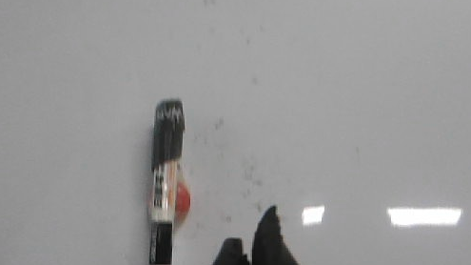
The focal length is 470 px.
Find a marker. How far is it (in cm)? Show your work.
Position in the image: (169, 123)
Opposite edges: (149, 207), (174, 209)
Apparent span = sqrt((174 - 149)^2 + (209 - 207)^2) = 25 px
Real span: about 1.7 cm
Depth = focal length * real span / apparent span = 470 * 1.7 / 25 = 32.0 cm
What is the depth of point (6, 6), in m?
0.365
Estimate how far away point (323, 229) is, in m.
0.331
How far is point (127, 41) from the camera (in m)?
0.359
